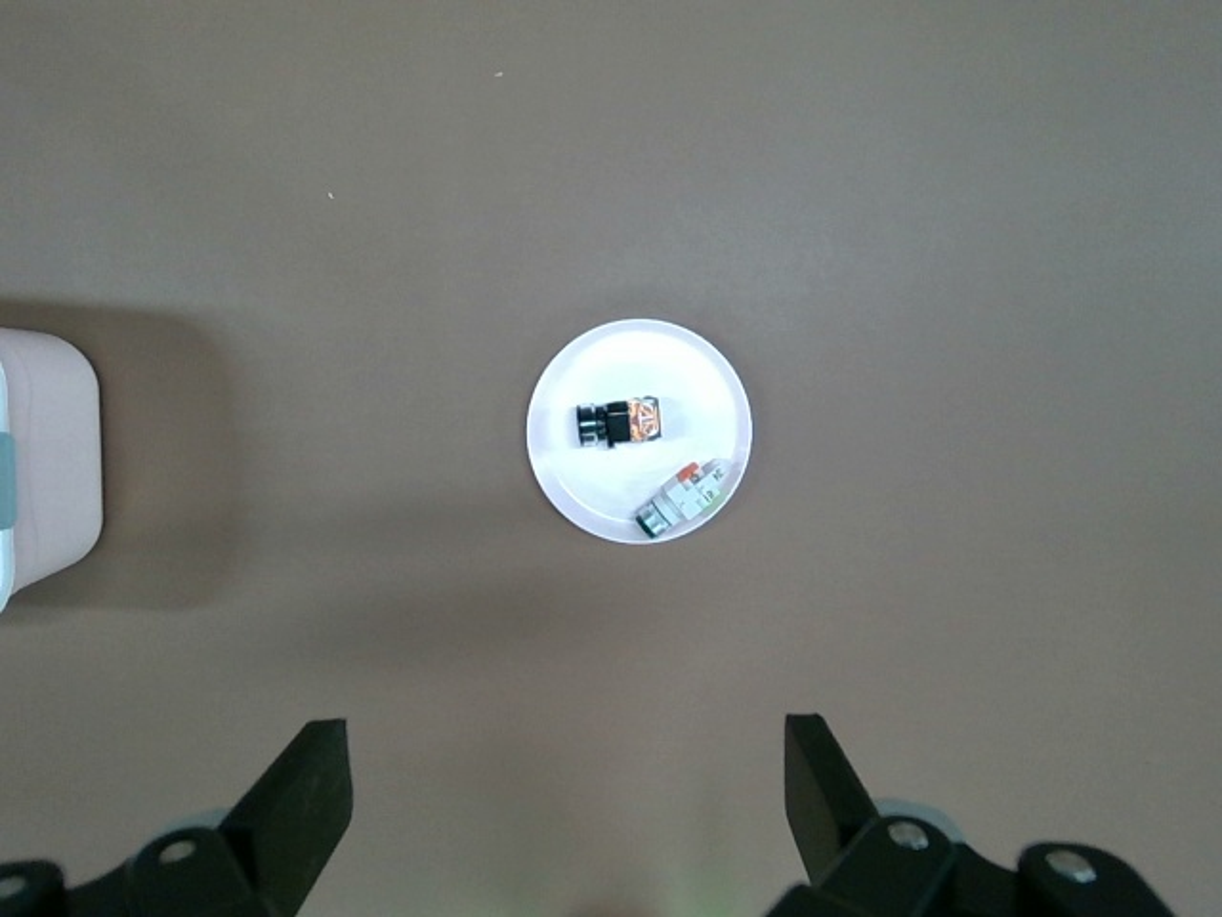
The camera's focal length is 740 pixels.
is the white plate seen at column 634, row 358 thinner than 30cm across yes
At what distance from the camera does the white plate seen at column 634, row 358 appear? 24.1in
